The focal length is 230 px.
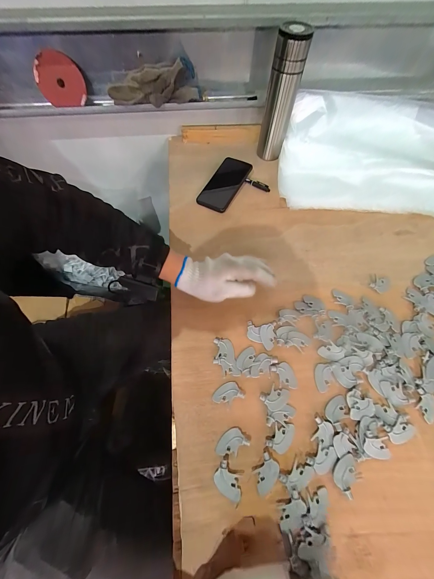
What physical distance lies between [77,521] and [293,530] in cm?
31.8

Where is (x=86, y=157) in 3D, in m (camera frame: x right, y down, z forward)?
(-0.393, -0.397, 0.678)

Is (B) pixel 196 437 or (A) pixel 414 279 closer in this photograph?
(B) pixel 196 437

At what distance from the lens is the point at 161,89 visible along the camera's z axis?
0.537 meters

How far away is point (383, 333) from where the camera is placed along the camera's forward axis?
1.310 feet

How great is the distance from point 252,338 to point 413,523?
313 millimetres

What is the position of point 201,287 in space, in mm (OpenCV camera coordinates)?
(-25, -3, 376)

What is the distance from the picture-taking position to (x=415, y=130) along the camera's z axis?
58.9cm

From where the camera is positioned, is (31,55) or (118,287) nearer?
(31,55)

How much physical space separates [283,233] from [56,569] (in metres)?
0.660

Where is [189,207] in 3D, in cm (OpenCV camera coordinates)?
(-6.6, -19.5, 53.5)

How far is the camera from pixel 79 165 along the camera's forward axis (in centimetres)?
69.6

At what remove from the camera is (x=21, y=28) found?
1.415ft

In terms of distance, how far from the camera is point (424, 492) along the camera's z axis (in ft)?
1.021

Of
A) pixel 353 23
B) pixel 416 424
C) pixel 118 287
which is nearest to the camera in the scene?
pixel 416 424

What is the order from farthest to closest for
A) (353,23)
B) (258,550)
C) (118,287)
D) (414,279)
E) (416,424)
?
(118,287)
(353,23)
(414,279)
(416,424)
(258,550)

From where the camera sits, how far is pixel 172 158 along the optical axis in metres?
0.598

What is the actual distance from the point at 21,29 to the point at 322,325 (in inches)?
31.40

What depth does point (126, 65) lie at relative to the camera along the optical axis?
0.519 meters

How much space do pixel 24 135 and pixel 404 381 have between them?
1.004m

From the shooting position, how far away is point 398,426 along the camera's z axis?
33.7 centimetres

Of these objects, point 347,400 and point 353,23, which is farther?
point 353,23

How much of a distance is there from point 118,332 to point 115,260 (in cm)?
17.7
